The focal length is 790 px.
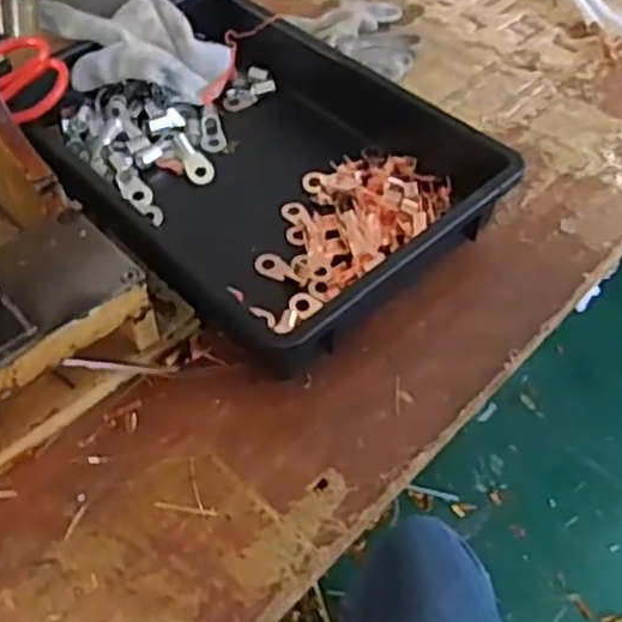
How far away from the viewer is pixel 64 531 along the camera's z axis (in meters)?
0.466

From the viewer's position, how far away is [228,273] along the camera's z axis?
0.580 meters

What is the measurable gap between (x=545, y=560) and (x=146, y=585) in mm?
925

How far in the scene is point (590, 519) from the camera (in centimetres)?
128.2

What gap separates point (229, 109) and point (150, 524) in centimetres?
39.3

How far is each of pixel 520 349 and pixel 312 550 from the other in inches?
7.99

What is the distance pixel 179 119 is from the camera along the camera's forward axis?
26.98 inches

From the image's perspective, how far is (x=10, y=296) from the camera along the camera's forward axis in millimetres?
465

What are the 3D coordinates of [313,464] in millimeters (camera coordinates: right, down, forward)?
(0, 93, 497)

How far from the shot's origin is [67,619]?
0.438 metres

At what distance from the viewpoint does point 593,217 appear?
0.627 m

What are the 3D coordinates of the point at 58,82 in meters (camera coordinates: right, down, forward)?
(-0.204, -0.185, 0.611)

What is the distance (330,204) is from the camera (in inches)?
24.49

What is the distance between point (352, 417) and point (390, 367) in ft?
0.145

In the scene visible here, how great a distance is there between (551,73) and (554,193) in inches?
6.69

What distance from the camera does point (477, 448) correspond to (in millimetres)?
1362

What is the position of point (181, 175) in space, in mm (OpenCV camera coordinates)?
(-109, -115, 648)
